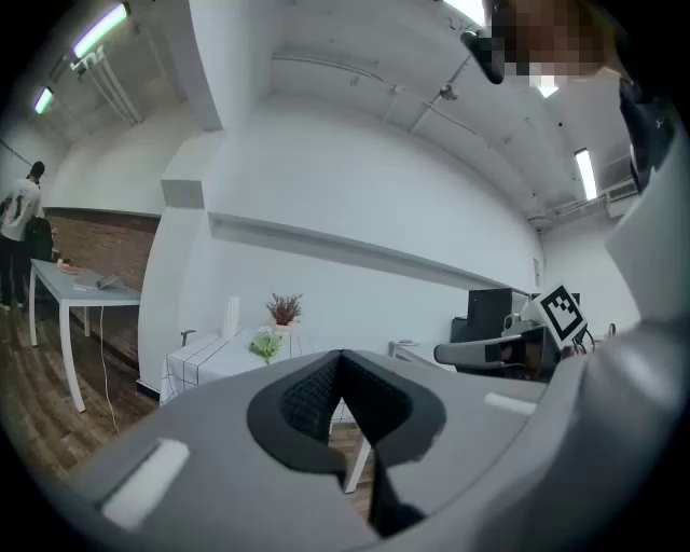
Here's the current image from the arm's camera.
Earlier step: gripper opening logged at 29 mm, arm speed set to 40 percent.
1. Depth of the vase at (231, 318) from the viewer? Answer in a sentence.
It's about 65.4cm away.
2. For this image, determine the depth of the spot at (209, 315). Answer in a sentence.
The spot at (209, 315) sits about 99.0cm away.
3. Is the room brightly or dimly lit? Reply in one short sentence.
The room is fairly brightly lit by ceiling lights.
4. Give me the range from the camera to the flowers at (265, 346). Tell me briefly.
About 59.3cm.
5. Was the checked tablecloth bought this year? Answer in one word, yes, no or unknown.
Unknown
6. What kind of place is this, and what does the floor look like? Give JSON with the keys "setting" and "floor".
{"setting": "indoor room with white walls", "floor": "brown wood-look planks"}
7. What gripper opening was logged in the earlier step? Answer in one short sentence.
The gripper opening was logged at 29 mm.
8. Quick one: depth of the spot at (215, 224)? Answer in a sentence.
That's 106.2cm.
